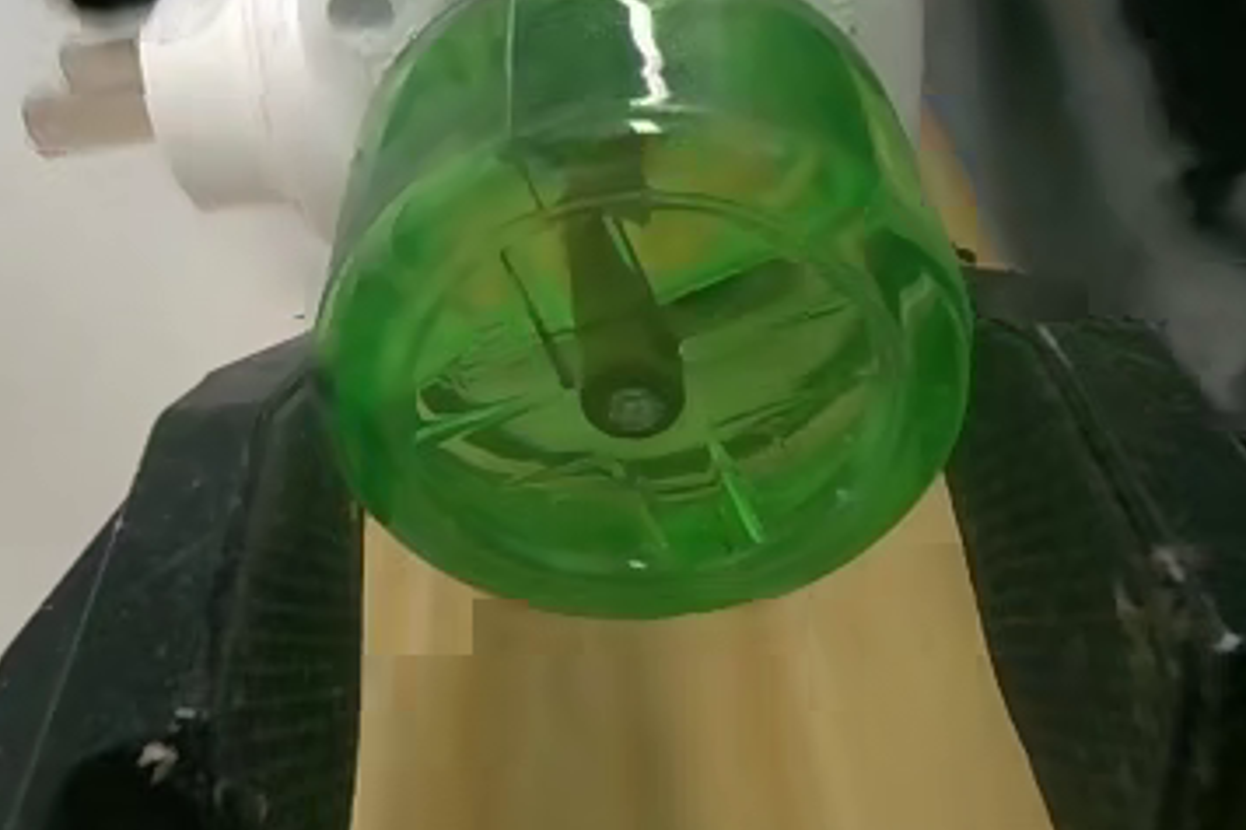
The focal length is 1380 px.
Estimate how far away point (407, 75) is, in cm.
10.3
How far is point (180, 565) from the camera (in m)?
0.071
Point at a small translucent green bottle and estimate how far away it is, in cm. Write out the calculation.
Position in the image: (649, 316)
Edges: (319, 351), (934, 215)
Span in the image = sqrt((934 - 319)^2 + (351 - 215)^2) = 630 px
Real span ≈ 4.0 cm
Depth = focal length * real span / span in the image = 1380 * 4.0 / 630 = 8.8 cm
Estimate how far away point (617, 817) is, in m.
0.348
